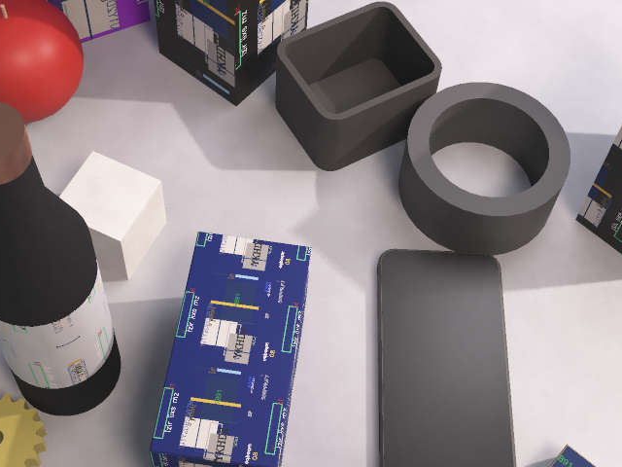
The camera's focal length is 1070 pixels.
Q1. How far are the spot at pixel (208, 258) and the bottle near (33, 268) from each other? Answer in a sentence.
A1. The 3D distance between the spot at pixel (208, 258) and the bottle near (33, 268) comes to 12.1 centimeters.

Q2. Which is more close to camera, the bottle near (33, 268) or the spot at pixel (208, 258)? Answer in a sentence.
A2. Between the bottle near (33, 268) and the spot at pixel (208, 258), the one that comes first in depth is the bottle near (33, 268).

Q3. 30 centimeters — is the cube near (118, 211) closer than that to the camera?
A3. no

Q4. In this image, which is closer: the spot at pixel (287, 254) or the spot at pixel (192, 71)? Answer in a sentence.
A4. In the depth comparison of the spot at pixel (287, 254) and the spot at pixel (192, 71), the closer one is the spot at pixel (287, 254).

